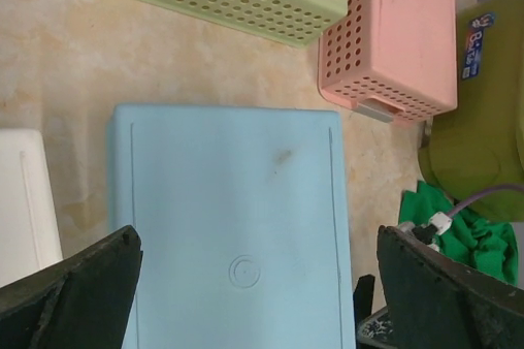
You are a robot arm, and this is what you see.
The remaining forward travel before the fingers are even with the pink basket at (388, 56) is 0.358 metres.
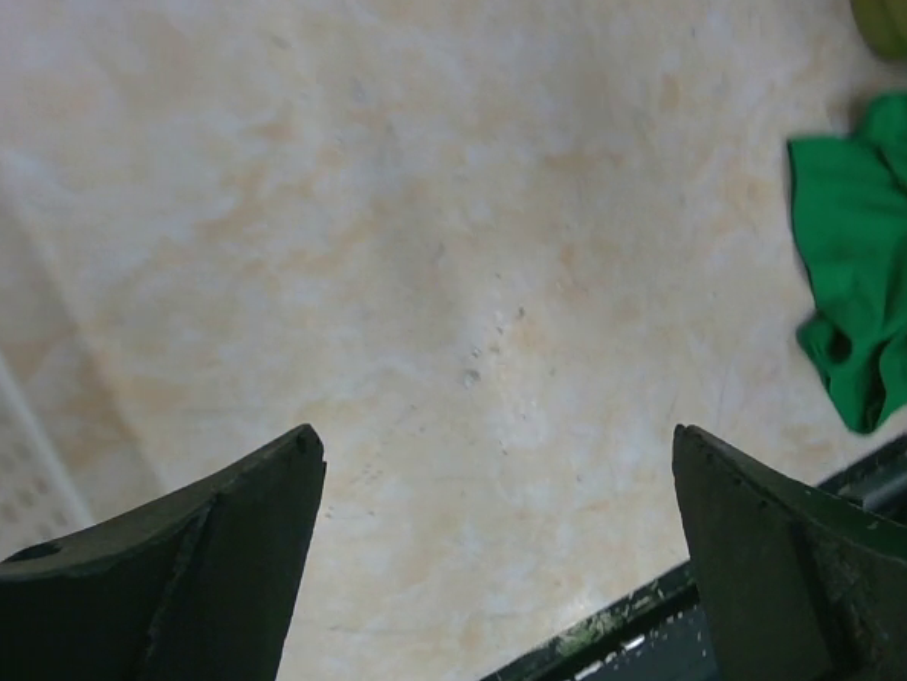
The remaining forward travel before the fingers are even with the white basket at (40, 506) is 0.029 metres.
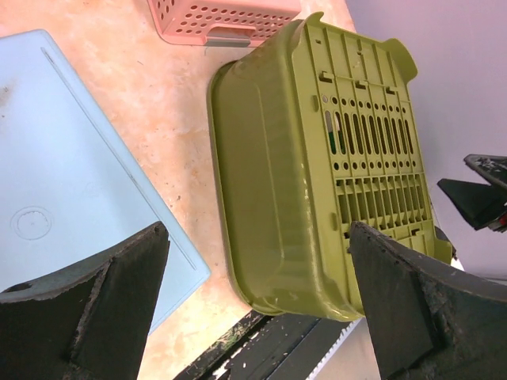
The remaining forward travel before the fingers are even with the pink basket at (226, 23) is 0.362 metres.
